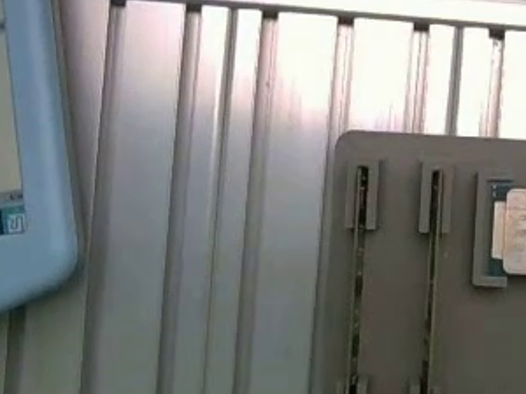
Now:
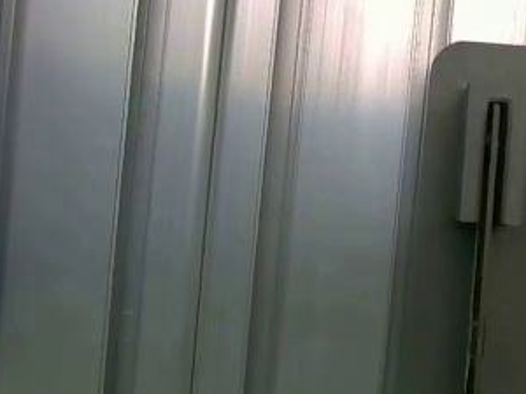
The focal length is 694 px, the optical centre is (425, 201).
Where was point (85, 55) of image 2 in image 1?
[148, 138]
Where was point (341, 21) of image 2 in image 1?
[287, 118]
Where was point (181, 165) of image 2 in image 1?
[201, 197]
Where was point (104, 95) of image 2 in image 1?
[159, 160]
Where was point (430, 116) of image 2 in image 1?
[335, 169]
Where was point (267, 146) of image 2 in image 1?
[247, 186]
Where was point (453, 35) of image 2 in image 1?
[348, 124]
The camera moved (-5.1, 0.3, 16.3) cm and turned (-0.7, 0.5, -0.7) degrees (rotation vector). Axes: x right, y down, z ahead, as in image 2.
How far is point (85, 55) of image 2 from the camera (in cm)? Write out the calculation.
In image 1: (148, 138)
Lens distortion: small
Corrected for the turn = (148, 138) rotated by (0.7, -0.5, 0.7) degrees = (141, 126)
Disparity in y = 126 − 55 = 71 px
Pixels from centre = 126 − 201 = -75 px
Depth = (focal length × move down − pixels from centre × move ahead) ÷ disparity = (694 × 0.3 − (-75) × 16.3) ÷ 71 = (208.2 − (-1222.5)) ÷ 71 = 1430.7 ÷ 71 = 20.2 cm
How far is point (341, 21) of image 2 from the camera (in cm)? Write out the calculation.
In image 1: (287, 118)
Lens distortion: small
Corrected for the turn = (287, 118) rotated by (0.7, -0.5, 0.7) degrees = (282, 108)
Disparity in y = 108 − 21 = 87 px
Pixels from centre = 108 − 201 = -93 px
Depth = (focal length × move down − pixels from centre × move ahead) ÷ disparity = (694 × 0.3 − (-93) × 16.3) ÷ 87 = (208.2 − (-1515.9)) ÷ 87 = 1724.1 ÷ 87 = 19.8 cm
